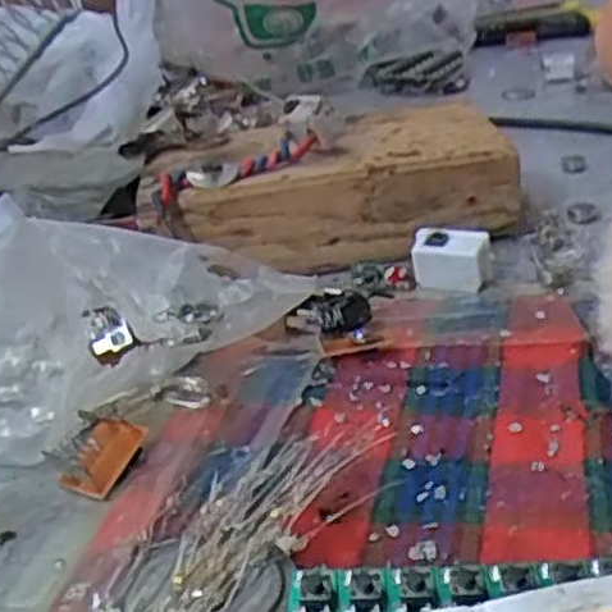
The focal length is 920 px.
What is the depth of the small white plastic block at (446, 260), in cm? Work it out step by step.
Edge pixels: (410, 259), (491, 259)
Real span: about 2.9 cm
Span in pixels = 491 - 410 = 81 px
Distance = focal length * real span / span in pixels = 920 * 2.9 / 81 = 32.9 cm
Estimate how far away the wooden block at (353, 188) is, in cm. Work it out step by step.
Edge pixels: (136, 222), (520, 166)
Real span: about 15.9 cm
Span in pixels = sqrt((520 - 136)^2 + (222 - 166)^2) = 388 px
Distance = focal length * real span / span in pixels = 920 * 15.9 / 388 = 37.7 cm
